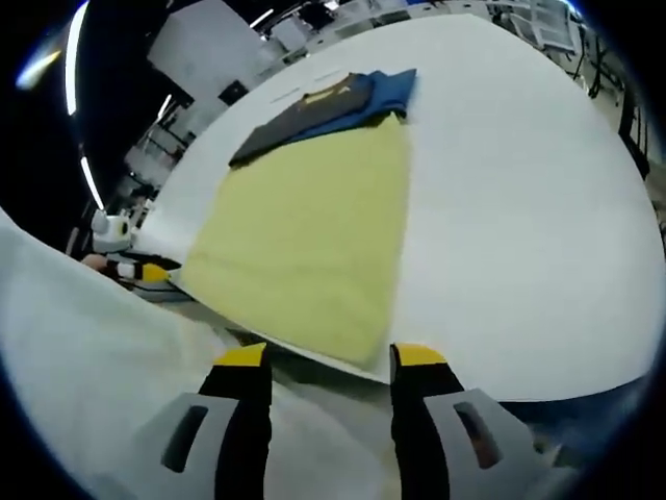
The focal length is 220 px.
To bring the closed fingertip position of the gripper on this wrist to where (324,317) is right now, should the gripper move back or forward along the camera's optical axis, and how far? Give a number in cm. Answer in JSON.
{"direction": "forward", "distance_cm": 2.9}

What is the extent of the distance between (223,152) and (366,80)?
0.476 m

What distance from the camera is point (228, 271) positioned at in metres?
0.252

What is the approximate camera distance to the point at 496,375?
0.080 m

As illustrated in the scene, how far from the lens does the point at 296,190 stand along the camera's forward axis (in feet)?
0.811

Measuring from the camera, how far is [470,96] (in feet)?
0.558

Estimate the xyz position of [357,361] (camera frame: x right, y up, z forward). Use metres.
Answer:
(0.018, -0.072, 0.129)

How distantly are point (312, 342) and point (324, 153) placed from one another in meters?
0.211

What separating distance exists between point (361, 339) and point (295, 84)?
2.352 ft

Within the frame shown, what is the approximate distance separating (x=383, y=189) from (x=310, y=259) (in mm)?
87

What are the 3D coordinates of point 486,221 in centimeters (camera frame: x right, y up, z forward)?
(10.5, 2.0, 12.0)

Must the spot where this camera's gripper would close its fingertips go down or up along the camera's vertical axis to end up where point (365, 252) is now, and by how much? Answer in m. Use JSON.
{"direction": "up", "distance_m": 0.054}

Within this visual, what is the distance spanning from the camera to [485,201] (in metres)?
0.125

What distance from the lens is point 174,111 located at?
3072 millimetres

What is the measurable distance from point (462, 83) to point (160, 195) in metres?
1.878

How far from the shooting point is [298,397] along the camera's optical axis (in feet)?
0.475

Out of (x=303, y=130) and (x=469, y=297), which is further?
(x=303, y=130)

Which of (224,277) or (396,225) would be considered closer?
(396,225)

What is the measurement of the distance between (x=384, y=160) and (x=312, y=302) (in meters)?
0.144

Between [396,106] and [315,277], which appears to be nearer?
[315,277]

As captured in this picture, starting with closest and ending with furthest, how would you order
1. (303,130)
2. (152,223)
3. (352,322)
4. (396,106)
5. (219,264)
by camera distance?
(352,322)
(396,106)
(219,264)
(303,130)
(152,223)

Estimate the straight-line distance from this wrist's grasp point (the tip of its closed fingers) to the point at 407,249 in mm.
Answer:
72

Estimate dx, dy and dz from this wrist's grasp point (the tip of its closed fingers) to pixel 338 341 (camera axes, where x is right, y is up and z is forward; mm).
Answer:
(-5, -7, 15)

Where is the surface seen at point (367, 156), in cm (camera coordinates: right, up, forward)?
(3.9, 9.5, 20.8)

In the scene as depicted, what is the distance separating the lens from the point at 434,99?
0.197 meters

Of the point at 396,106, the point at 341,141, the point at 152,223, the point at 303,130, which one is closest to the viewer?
the point at 396,106

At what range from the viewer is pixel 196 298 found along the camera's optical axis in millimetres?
275
